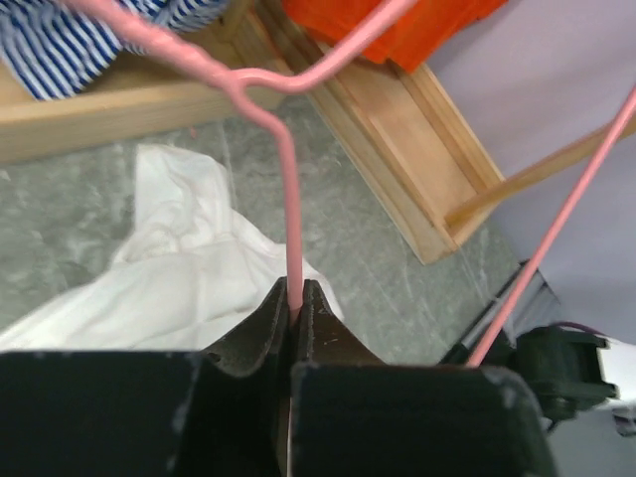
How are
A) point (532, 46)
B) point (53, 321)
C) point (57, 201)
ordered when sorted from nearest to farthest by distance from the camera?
point (53, 321) → point (57, 201) → point (532, 46)

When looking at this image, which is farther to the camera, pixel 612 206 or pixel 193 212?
pixel 612 206

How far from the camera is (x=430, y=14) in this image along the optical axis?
50.0 centimetres

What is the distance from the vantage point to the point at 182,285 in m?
0.31

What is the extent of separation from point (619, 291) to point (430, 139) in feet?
1.27

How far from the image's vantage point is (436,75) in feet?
2.21

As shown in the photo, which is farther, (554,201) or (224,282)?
(554,201)

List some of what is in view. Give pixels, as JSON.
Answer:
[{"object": "pink hanger", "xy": [293, 219]}]

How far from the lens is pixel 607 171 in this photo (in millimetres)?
562

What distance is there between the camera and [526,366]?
40.1 centimetres

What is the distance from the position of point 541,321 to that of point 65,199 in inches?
26.49

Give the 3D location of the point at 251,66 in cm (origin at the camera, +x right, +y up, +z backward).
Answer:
(-7.8, 21.0, -46.5)

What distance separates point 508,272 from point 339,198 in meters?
0.34

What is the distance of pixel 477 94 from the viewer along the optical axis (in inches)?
25.22

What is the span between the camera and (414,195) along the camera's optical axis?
0.49 m

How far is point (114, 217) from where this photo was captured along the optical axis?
335 mm

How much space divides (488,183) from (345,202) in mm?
293

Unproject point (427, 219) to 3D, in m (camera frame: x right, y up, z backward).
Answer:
(0.139, 0.027, -0.486)
